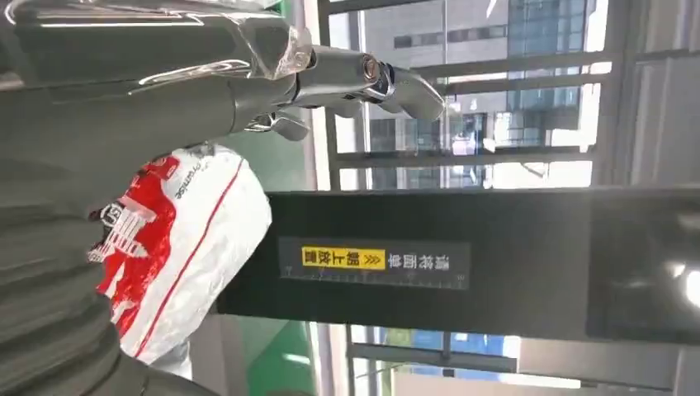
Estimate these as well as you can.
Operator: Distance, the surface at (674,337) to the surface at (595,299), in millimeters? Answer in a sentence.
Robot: The 3D distance between the surface at (674,337) and the surface at (595,299) comes to 67 mm.
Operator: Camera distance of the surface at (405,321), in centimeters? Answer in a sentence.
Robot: The estimated depth of the surface at (405,321) from the camera is 35.9 cm.
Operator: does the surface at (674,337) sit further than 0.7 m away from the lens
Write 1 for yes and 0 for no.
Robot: 0
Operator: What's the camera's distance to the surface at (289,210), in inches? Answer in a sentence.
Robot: The surface at (289,210) is at a depth of 15.1 in.
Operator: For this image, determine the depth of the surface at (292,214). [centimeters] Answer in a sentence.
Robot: From the viewpoint of this photo, the surface at (292,214) is 38.3 cm away.
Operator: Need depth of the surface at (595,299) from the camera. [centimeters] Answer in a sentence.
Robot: The distance between the lens and the surface at (595,299) is 31.3 cm.
